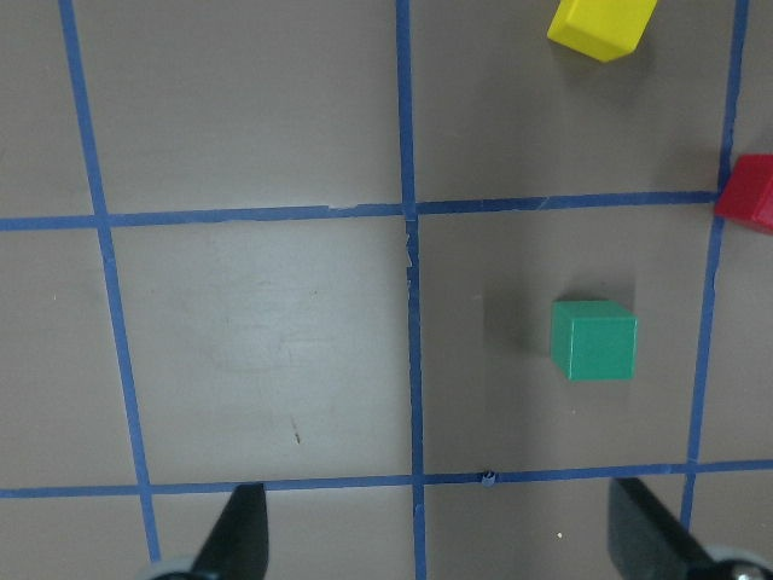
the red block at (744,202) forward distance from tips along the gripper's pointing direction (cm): 24
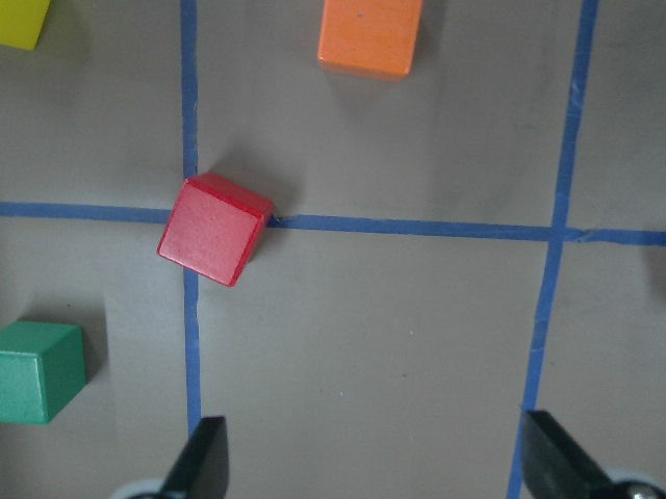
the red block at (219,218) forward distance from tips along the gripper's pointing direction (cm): 12
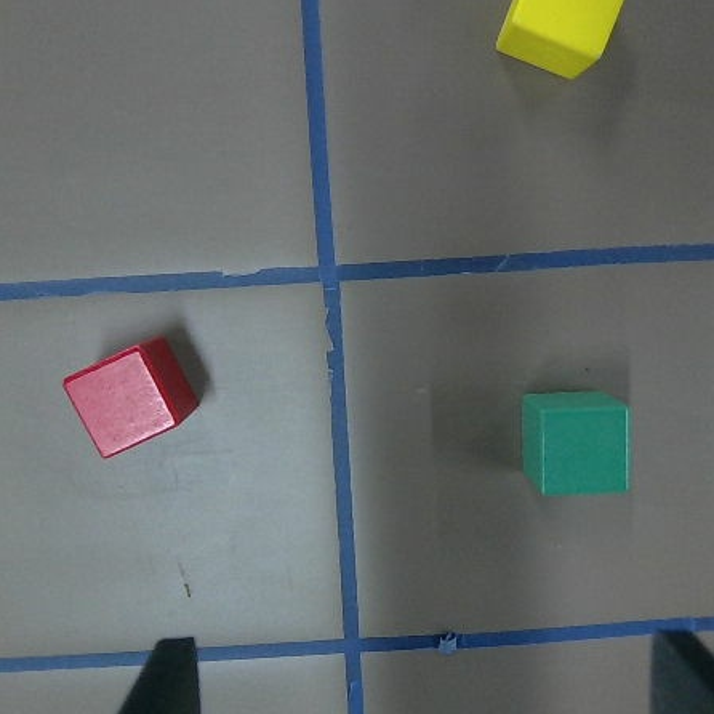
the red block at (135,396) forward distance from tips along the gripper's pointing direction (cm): 25
